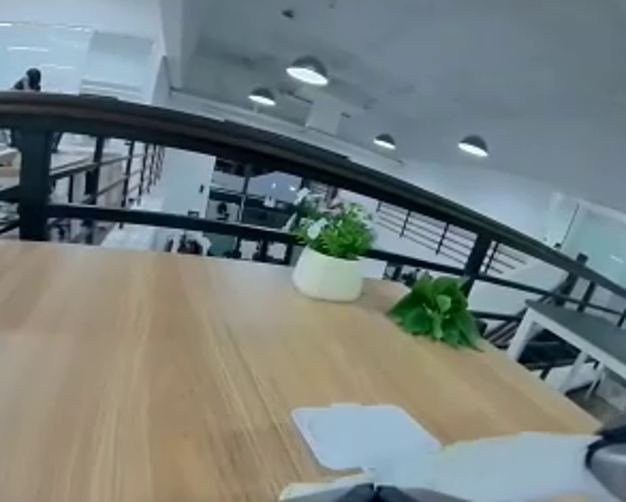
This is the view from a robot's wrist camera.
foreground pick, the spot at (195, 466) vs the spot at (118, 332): The spot at (195, 466)
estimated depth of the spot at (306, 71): 389 cm
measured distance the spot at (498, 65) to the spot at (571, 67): 96 cm
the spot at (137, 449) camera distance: 19 cm
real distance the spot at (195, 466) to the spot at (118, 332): 20 cm
